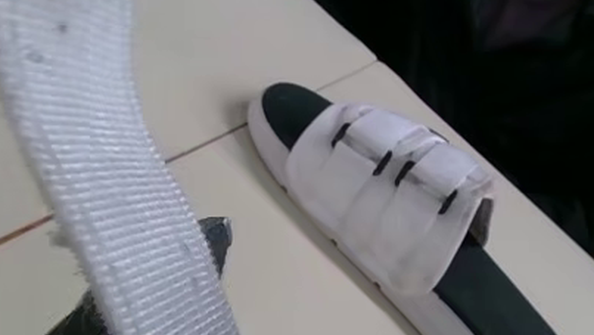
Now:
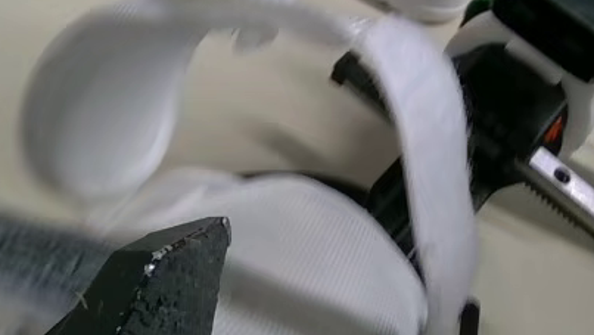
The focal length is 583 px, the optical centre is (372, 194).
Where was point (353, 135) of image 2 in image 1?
out of view
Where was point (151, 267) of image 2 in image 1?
on the gripper
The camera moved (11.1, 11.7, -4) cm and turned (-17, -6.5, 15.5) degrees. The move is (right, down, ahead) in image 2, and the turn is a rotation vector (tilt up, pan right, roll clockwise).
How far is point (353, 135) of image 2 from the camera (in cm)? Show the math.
In image 1: out of view, so can't triangulate
Estimated depth ≈ 26.9 cm
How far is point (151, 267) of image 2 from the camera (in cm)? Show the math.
In image 1: it moves with the camera, so can't triangulate
Estimated depth ≈ 7.1 cm
